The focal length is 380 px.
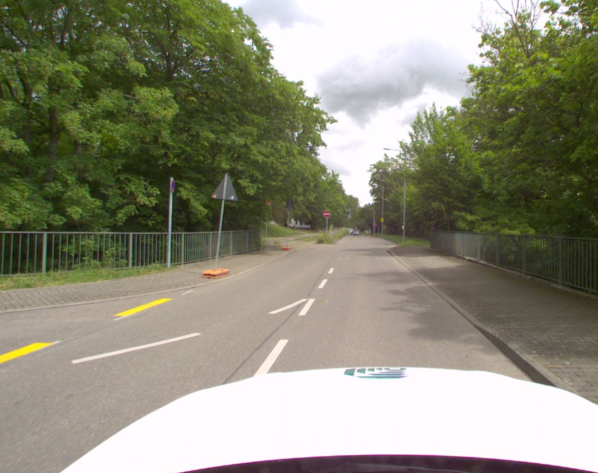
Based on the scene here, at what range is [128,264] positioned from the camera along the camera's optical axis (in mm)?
12189

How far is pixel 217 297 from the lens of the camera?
8673 mm

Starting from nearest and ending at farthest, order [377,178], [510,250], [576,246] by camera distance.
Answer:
[576,246], [510,250], [377,178]

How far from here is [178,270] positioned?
12430 millimetres

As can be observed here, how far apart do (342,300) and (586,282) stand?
498 centimetres

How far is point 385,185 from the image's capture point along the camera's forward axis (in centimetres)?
6536

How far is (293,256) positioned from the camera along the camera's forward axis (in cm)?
1974

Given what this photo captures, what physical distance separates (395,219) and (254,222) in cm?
3505

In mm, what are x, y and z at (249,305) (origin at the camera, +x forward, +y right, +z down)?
(7660, -887, 1295)

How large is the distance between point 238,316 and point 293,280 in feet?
13.9

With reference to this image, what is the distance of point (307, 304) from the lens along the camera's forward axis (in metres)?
7.76

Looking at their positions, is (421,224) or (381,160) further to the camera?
(381,160)

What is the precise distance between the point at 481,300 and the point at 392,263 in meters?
8.14

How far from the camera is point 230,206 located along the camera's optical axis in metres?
19.8

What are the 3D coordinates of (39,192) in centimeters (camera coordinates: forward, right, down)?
(1274, -739, -128)

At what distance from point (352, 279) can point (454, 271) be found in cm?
344

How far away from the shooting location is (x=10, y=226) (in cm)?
1130

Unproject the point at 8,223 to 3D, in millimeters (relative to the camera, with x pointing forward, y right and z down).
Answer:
(10939, -6996, -346)

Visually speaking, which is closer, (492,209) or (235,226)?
(492,209)

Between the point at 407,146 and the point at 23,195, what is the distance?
62.0 feet

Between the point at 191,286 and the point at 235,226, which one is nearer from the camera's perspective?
the point at 191,286

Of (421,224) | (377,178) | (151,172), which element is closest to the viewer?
(151,172)

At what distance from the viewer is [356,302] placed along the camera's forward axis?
7549mm
